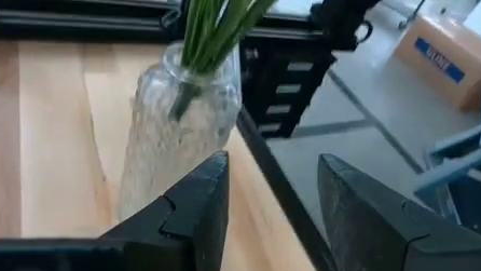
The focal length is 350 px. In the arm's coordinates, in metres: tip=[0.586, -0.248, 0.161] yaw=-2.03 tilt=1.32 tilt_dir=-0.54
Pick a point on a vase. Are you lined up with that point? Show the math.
Vase: pixel (186, 104)
Spot straight below the gripper: below the image
Error right in the image: about -0.034 m
Error up in the image: about 0.057 m
Image right, in the arm's axes = (cos(yaw), sin(yaw)) = (cos(-2.03), sin(-2.03)) = (-0.443, -0.896)
Image up, in the arm's axes = (-sin(yaw), cos(yaw)) = (0.896, -0.443)
Move = error right * image right + error up * image up = -0.034 * (-0.443, -0.896) + 0.057 * (0.896, -0.443) = (0.066, 0.005) m
Goal = tip + move = (0.586, -0.248) + (0.066, 0.005) = (0.652, -0.243) m
Length of the move = sqrt(0.066^2 + 0.005^2) = 0.066 m
Lined up (within 0.02 m)? 0.066 >= 0.02, so no
